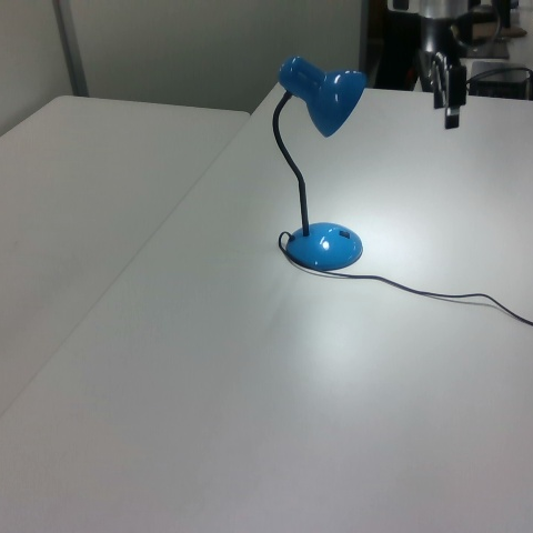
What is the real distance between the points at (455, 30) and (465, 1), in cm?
4.2
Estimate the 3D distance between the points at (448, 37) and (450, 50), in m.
0.020
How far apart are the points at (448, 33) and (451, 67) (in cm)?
4.8
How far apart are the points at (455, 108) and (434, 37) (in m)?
0.112
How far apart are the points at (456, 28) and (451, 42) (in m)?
0.021
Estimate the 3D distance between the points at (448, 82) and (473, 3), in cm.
11.2
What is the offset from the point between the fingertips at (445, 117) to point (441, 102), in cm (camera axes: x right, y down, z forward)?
0.1, -3.1, 2.9
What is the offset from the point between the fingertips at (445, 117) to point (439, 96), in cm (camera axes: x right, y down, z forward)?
-0.4, -4.0, 2.2
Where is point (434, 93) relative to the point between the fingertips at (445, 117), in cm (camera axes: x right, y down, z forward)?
-1.2, -4.3, 2.0
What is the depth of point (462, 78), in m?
0.999
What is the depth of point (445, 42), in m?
1.002
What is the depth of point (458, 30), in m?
0.991
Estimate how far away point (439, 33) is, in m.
0.998
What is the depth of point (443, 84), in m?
1.039
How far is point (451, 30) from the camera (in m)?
0.994
